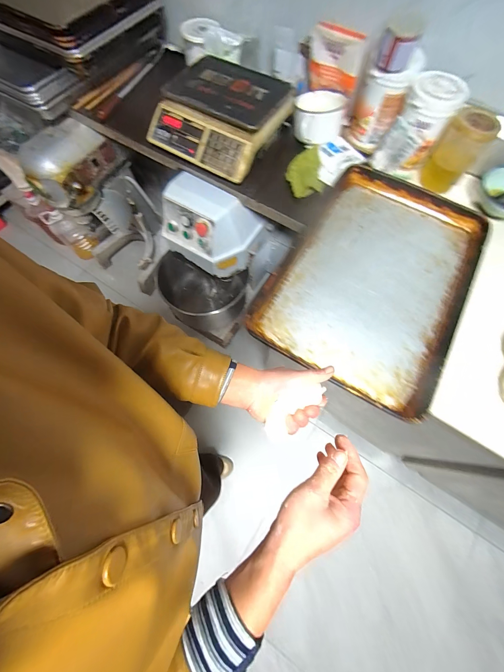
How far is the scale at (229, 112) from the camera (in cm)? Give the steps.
Endpoints: (163, 87), (272, 138)
Real size ≈ 35.5 cm
Size in the image = √((272 - 163)² + (138 - 87)²) = 120 px
Focal length ≈ 270 px
Depth = focal length · real size / size in the image = 270 · 35.5 / 120 = 79.9 cm
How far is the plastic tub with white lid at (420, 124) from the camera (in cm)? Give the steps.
Endpoints: (451, 73), (385, 172)
Real size ≈ 31.3 cm
Size in the image = √((451 - 385)² + (172 - 73)²) = 119 px
Depth = focal length · real size / size in the image = 270 · 31.3 / 119 = 71.0 cm
